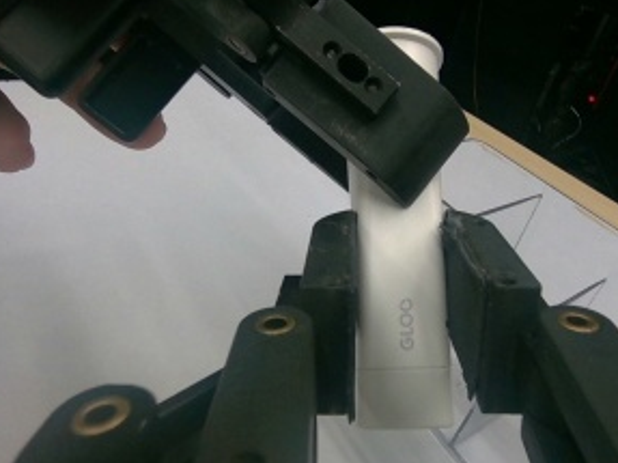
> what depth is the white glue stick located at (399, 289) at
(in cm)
9.1 cm
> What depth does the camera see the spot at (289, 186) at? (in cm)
35.0 cm
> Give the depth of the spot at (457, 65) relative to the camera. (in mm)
1437 mm
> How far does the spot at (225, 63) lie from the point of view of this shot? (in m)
0.132 m
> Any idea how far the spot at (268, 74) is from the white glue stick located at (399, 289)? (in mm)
49 mm
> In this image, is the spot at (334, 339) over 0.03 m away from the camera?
Yes
